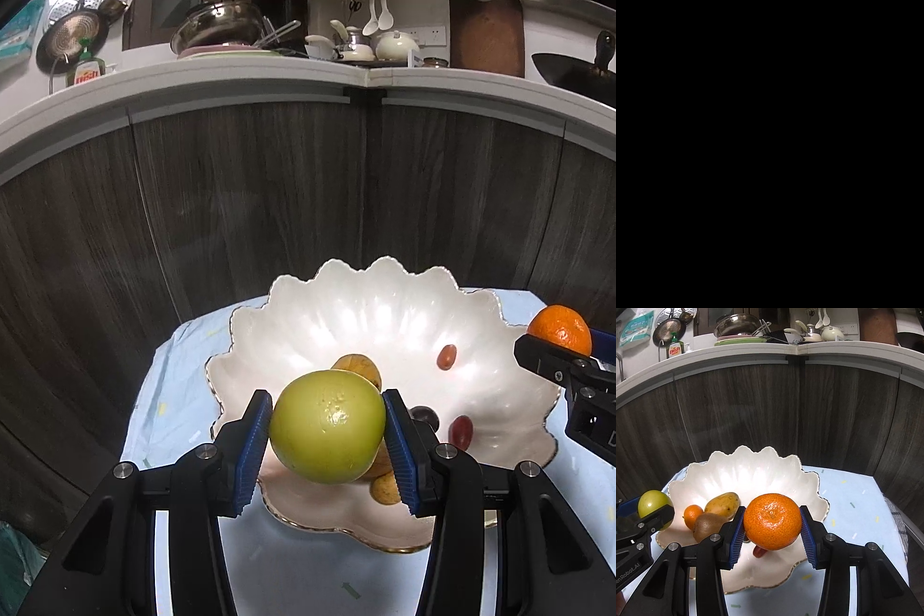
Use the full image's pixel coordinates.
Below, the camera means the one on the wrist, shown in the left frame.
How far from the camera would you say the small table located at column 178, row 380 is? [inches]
about 10.8 inches

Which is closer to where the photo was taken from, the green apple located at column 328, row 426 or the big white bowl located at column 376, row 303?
the green apple

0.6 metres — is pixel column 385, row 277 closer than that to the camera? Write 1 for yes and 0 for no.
1

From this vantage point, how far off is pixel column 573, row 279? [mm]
about 320 millimetres

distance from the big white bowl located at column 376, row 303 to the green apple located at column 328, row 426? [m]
about 0.238 metres

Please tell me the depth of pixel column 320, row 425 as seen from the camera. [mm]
about 89 millimetres

